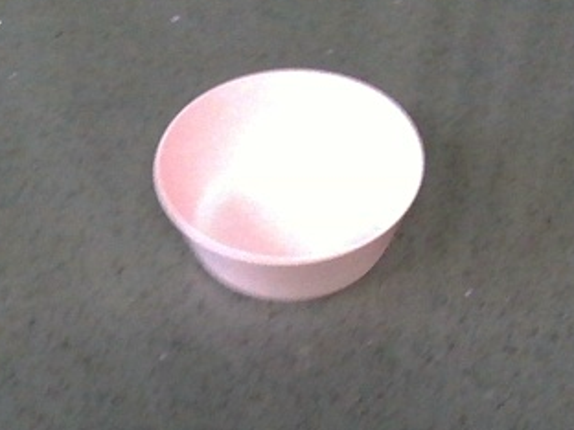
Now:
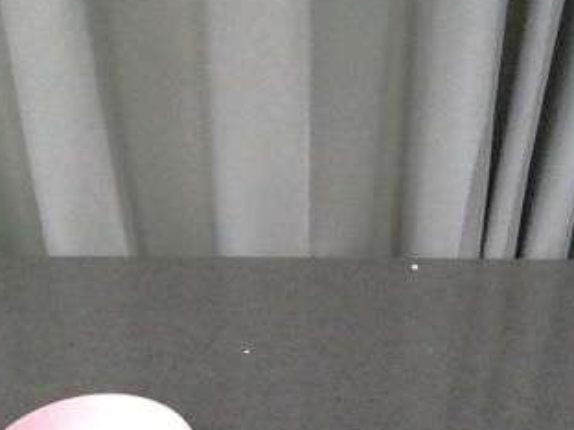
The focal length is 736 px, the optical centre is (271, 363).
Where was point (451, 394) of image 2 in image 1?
[421, 57]
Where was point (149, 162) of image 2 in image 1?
out of view
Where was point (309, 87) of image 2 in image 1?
out of view
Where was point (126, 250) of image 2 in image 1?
out of view
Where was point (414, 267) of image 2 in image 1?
out of view
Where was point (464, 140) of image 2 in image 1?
out of view
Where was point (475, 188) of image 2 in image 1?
out of view
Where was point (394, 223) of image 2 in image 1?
out of view
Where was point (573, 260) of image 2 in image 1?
out of view
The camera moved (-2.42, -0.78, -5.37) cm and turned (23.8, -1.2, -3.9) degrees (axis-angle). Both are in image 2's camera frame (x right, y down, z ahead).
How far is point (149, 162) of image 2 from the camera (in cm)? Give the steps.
In image 1: out of view, so can't triangulate
Depth by eye ~ 70.9 cm
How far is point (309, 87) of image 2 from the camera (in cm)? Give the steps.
In image 1: out of view, so can't triangulate
Depth by eye ~ 62.1 cm
